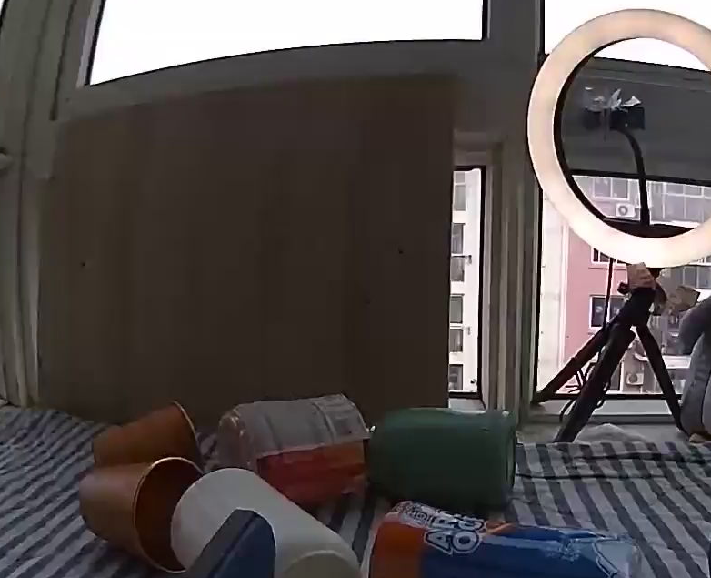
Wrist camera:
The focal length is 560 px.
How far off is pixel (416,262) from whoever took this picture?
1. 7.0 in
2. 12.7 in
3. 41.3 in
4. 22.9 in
4
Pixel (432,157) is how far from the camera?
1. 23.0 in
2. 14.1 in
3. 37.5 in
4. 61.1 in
1
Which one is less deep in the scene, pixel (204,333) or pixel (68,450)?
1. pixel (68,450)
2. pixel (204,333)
1
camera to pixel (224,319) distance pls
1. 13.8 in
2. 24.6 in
2
